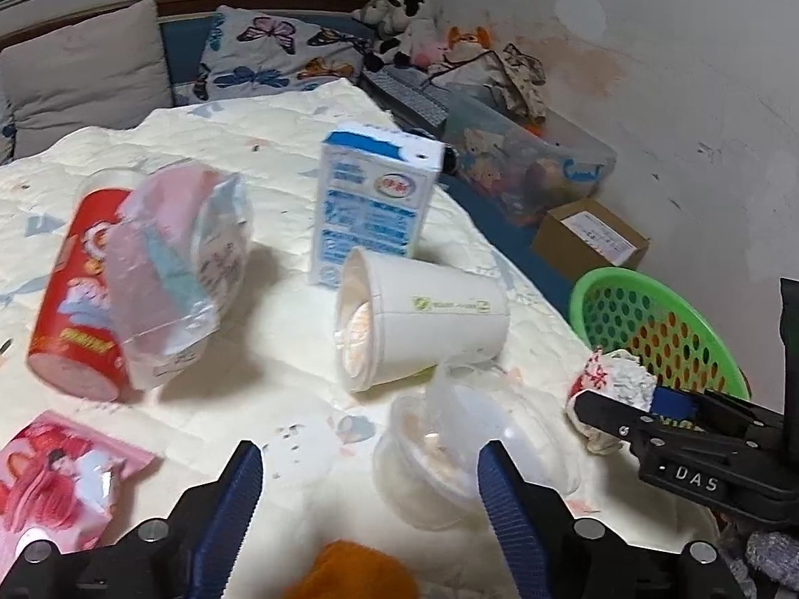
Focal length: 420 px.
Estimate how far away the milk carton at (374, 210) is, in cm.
23.8
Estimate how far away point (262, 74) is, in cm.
119.6
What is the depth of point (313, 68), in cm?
125.2
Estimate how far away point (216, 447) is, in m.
0.20
